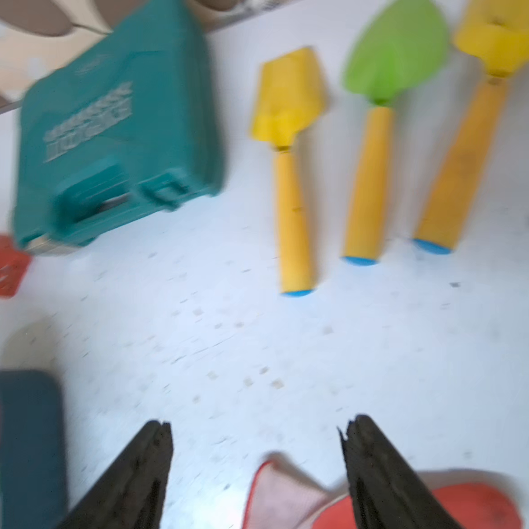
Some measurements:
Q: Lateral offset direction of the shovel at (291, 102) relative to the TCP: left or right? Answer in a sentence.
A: The lateral correction needed for the shovel at (291, 102) is to the right.
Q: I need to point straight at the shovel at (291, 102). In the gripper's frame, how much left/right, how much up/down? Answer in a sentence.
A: To line the gripper up with the shovel at (291, 102) in its own frame, it should move 0.029 m to the right and 0.087 m up.
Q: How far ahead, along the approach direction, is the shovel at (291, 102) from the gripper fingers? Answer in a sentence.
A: The forward offset of the shovel at (291, 102) from the gripper's fingertips along the approach axis is 0.206 m.
